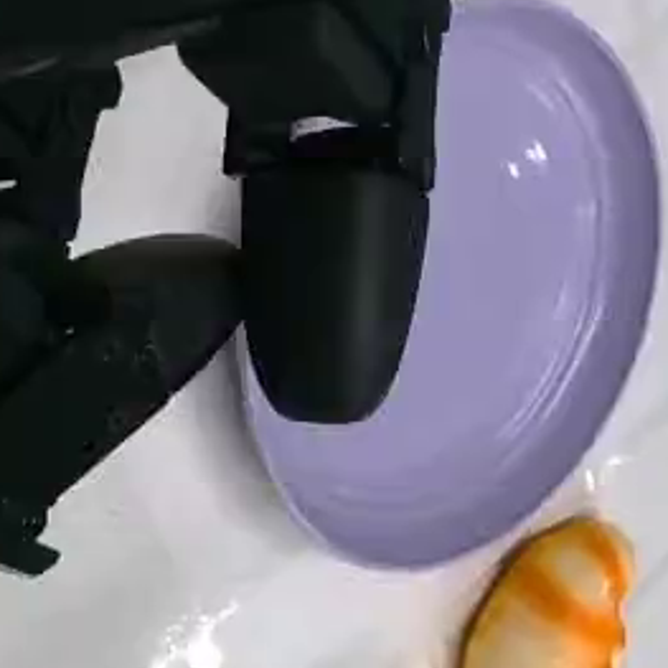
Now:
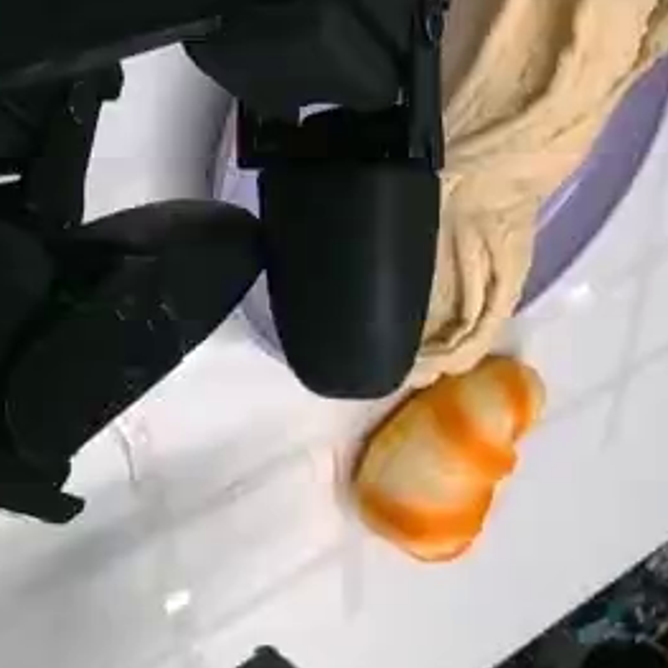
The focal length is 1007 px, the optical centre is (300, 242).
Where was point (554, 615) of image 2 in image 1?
out of view
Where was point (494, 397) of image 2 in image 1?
[581, 559]
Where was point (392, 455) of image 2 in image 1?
[493, 649]
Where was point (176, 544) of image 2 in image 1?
out of view
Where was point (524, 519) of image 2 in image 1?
out of view
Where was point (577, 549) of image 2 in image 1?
out of view
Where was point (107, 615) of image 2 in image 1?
out of view
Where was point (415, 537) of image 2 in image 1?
out of view
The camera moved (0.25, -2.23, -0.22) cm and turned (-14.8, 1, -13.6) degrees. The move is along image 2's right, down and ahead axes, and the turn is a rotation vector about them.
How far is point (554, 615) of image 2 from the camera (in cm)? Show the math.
Match in image 1: out of view, so can't triangulate
Depth by eye ~ 68.3 cm
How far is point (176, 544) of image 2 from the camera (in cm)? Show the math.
Match in image 1: out of view, so can't triangulate
Depth by eye ~ 40.2 cm
